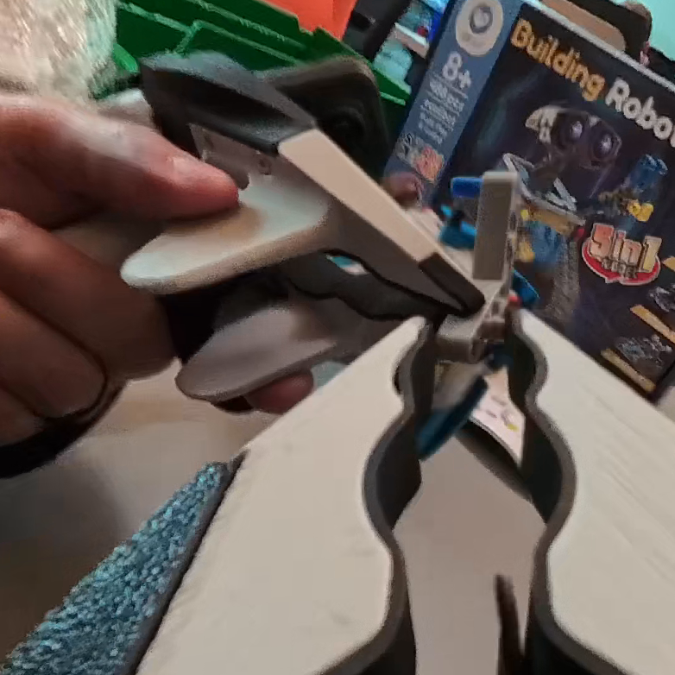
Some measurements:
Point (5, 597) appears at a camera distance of 21.7 centimeters.
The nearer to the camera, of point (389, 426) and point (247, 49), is point (389, 426).
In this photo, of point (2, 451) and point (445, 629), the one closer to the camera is point (2, 451).
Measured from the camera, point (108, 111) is 23.4 centimeters away.
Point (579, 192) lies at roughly 51.2 centimeters from the camera.
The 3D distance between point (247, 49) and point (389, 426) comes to 49.1 centimeters.
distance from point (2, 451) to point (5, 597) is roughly 4.3 centimeters
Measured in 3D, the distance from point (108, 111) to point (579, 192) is 37.8 centimeters.
